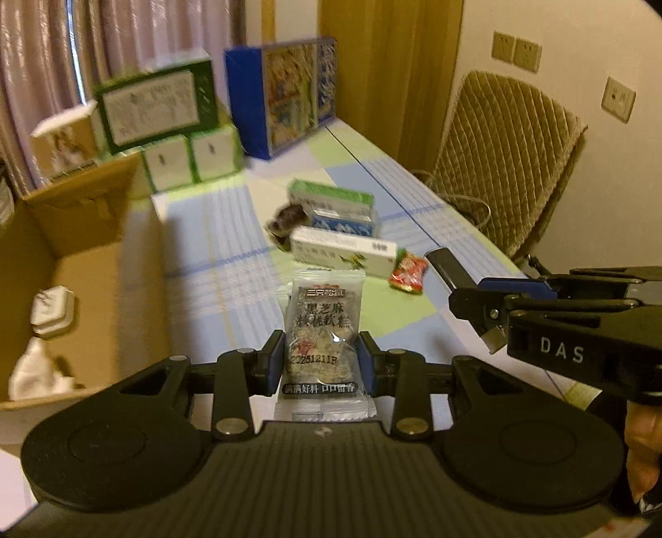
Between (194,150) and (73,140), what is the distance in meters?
0.24

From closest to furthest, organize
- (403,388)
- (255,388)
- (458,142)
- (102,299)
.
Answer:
(403,388) → (255,388) → (102,299) → (458,142)

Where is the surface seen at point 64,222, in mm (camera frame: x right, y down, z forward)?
(-390, -60, 341)

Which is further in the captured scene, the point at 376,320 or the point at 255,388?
the point at 376,320

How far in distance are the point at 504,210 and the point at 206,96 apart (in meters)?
0.81

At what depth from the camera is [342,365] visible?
0.453 feet

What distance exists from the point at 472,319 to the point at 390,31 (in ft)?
2.79

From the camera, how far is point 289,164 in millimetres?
575

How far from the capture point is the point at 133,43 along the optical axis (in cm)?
93.1

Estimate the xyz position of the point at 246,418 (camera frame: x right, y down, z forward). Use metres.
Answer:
(-0.017, 0.036, 0.063)

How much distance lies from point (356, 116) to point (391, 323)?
69.8 cm

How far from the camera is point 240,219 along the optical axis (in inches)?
17.80

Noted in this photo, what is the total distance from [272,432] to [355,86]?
2.883 feet

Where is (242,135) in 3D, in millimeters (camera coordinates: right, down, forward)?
(-162, -252, 567)

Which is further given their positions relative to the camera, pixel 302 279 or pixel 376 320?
pixel 376 320

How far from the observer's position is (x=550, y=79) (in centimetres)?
54.8

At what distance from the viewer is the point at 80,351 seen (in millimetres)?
270

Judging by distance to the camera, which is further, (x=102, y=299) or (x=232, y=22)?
(x=232, y=22)

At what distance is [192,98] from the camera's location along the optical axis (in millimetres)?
420

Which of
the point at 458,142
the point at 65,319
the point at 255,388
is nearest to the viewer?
the point at 255,388

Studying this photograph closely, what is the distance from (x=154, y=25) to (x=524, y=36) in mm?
1431

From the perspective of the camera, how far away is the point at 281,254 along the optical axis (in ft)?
1.32

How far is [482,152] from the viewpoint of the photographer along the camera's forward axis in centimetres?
80.1
